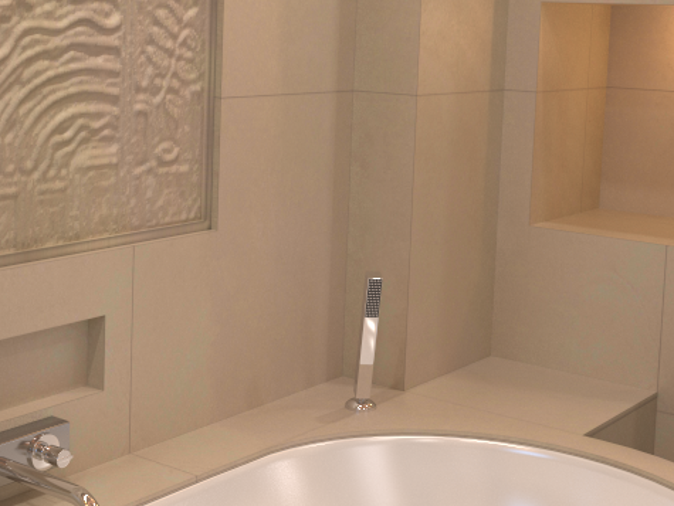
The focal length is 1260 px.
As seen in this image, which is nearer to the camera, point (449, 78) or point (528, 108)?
point (449, 78)

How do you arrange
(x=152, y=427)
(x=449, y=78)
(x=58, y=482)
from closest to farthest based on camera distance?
1. (x=58, y=482)
2. (x=152, y=427)
3. (x=449, y=78)

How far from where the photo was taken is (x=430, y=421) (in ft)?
7.93

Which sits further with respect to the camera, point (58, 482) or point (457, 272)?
point (457, 272)

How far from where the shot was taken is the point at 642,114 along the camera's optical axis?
301 cm

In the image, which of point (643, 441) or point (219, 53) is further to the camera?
point (643, 441)

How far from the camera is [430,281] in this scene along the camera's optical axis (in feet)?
8.63

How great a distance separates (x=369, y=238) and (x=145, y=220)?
599 millimetres

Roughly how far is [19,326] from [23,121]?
31 cm

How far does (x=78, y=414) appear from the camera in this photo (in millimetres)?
2045

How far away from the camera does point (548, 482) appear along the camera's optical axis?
233cm

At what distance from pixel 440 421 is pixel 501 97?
77 centimetres

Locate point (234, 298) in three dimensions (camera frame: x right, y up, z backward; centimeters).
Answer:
(-19, -8, -234)

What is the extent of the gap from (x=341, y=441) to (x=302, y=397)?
0.71 ft

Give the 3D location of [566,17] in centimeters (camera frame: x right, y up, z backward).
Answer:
(51, 53, -282)

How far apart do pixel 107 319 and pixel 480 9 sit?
109cm

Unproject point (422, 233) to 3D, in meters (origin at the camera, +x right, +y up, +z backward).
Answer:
(0.17, 0.04, -2.57)

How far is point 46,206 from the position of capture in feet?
6.40

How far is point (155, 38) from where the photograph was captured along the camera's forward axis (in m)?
2.09

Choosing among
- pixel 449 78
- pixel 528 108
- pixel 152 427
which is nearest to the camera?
pixel 152 427

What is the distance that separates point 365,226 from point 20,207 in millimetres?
877

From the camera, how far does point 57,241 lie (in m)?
1.98

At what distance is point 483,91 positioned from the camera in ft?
8.88
